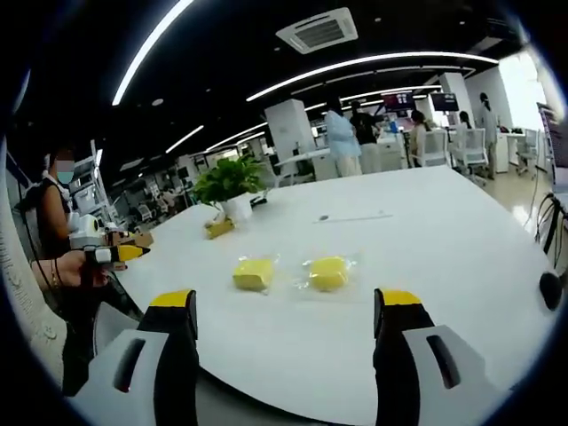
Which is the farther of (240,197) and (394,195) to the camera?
(240,197)

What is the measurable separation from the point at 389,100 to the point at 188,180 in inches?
233.90

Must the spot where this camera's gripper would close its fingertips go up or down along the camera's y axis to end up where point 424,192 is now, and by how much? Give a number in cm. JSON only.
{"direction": "up", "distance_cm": 12.6}

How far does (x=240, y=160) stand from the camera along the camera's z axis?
87.9 centimetres

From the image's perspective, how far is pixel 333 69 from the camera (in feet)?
12.144

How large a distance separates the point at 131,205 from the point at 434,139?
7592mm

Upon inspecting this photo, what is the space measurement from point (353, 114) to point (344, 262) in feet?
9.124

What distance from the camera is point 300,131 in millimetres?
5462

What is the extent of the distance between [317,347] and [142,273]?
0.813 metres

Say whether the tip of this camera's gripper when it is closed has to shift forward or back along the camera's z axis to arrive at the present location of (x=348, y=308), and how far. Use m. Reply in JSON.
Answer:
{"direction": "forward", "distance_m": 0.161}

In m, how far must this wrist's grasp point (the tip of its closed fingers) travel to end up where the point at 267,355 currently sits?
0.217

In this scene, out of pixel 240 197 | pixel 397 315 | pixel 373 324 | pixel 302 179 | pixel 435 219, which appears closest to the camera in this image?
pixel 397 315

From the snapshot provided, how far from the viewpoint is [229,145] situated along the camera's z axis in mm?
5539

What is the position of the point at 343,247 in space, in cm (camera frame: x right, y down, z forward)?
(15.6, 10.0, 47.5)

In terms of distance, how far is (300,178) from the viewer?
15.279ft

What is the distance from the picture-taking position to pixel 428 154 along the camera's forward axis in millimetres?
1868

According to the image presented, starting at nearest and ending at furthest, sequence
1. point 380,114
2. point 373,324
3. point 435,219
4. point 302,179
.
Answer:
point 373,324 → point 435,219 → point 302,179 → point 380,114

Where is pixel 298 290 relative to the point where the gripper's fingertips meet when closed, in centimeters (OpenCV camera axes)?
(1.7, 11.9, 24.8)

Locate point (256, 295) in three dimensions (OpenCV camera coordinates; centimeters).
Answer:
(-6.5, 19.6, 39.5)

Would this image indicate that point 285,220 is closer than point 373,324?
No

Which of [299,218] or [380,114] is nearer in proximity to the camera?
[299,218]

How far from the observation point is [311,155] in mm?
3331

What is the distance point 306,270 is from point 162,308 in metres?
0.388

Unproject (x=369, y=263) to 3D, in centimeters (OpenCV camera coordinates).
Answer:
(19.1, 12.1, 38.2)

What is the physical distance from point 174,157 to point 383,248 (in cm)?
685.6

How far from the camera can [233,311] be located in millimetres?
358

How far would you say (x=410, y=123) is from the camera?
8.481ft
